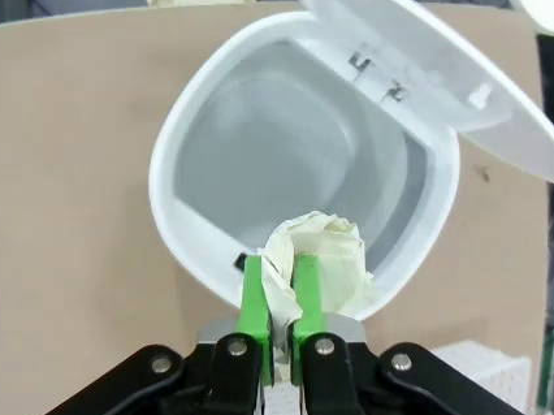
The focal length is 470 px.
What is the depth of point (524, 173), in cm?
37.6
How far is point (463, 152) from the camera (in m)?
0.361
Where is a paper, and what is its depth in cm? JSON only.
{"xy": [328, 237], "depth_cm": 14.0}
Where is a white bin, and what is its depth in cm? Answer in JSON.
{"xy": [316, 85], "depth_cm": 25.6}
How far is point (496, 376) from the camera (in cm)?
28.8
